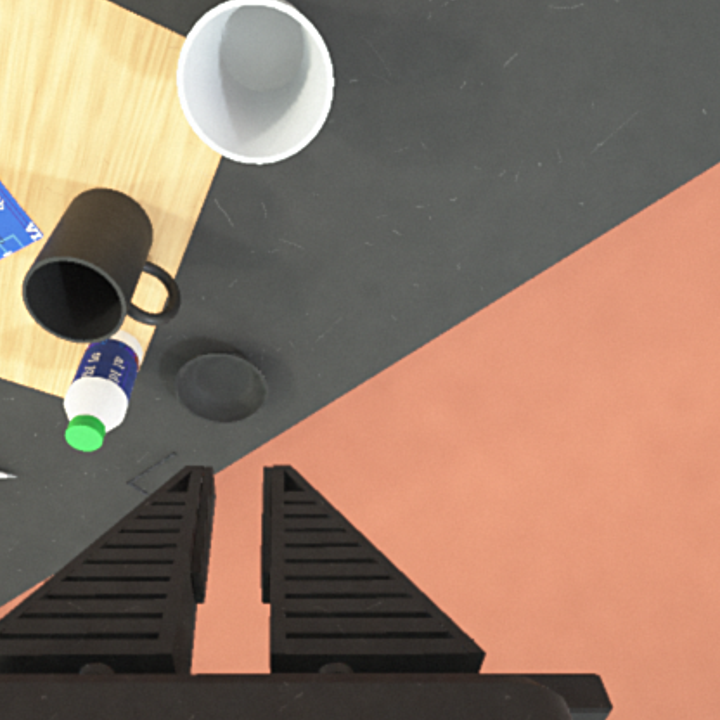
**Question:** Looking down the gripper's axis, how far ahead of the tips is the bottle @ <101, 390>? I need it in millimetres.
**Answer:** ~320 mm

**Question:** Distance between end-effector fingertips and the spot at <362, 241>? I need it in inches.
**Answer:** ~16.4 in

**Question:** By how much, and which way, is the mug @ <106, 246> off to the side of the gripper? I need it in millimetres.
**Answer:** 111 mm to the left

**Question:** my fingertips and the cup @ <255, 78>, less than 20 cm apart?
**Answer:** nope

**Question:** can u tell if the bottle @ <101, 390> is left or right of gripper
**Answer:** left

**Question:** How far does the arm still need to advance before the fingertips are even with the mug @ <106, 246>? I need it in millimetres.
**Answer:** ~312 mm

